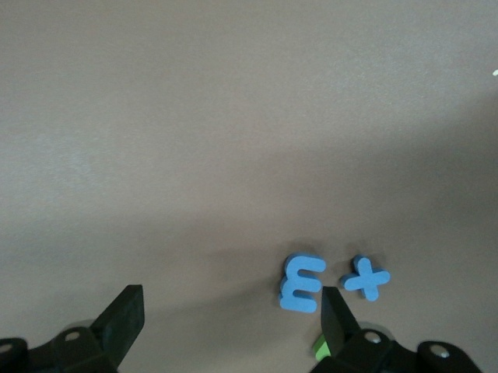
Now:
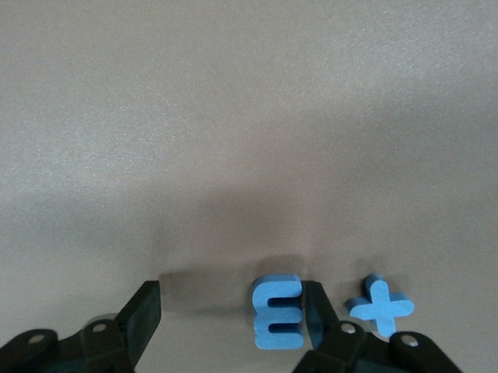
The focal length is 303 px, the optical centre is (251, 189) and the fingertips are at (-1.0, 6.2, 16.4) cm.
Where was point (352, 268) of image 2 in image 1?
[344, 250]
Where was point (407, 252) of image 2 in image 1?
[384, 236]
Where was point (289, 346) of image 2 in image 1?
[304, 309]
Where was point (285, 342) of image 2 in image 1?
[302, 305]
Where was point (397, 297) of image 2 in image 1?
[377, 270]
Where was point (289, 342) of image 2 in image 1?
[306, 306]
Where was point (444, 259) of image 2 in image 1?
[411, 241]
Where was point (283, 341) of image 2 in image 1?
[301, 305]
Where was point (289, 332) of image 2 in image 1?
[307, 298]
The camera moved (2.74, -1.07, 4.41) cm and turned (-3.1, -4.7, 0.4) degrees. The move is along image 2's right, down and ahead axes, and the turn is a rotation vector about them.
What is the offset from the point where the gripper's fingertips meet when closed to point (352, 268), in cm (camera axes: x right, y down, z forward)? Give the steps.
In image 1: (344, 250)
Lens distortion: small
Without the rotation = (344, 250) rotated by (3.1, 4.7, -0.4) degrees = (371, 234)
Shift in y = 234 - 268 = -34 px
Pixels from centre = 234 - 189 = 45 px
Depth = (focal length * move down - pixels from centre * move ahead) / shift = (303 * (-1.07) - 45 * 4.41) / (-34) = (-324.21 - 198.45) / (-34) = -522.66 / (-34) = 15.4 cm
Right of the camera = (x - centre x) * depth / focal length = (352 - 251) * 15.4 / 303 = 5.1 cm
Down from the camera = (y - centre y) * depth / focal length = (268 - 189) * 15.4 / 303 = 4.0 cm
Offset = (right, down, depth) - fingertips = (5.1, 4.0, 15.4) - (-1.0, 6.2, 16.4) = (6.1, -2.2, -1.0) cm
Between the fingers? no
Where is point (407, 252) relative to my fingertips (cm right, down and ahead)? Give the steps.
In image 1: (384, 236)
Lens distortion: small
Without the rotation = (384, 236) rotated by (3.1, 4.7, -0.4) degrees = (414, 220)
Shift in y = 220 - 252 = -32 px
Pixels from centre = 220 - 189 = 31 px
Depth = (focal length * move down - pixels from centre * move ahead) / shift = (303 * (-1.07) - 31 * 4.41) / (-32) = (-324.21 - 136.71) / (-32) = -460.92 / (-32) = 14.4 cm
Right of the camera = (x - centre x) * depth / focal length = (407 - 251) * 14.4 / 303 = 7.4 cm
Down from the camera = (y - centre y) * depth / focal length = (252 - 189) * 14.4 / 303 = 3.0 cm
Offset = (right, down, depth) - fingertips = (7.4, 3.0, 14.4) - (-1.0, 6.2, 16.4) = (8.4, -3.2, -2.0) cm
Between the fingers? no
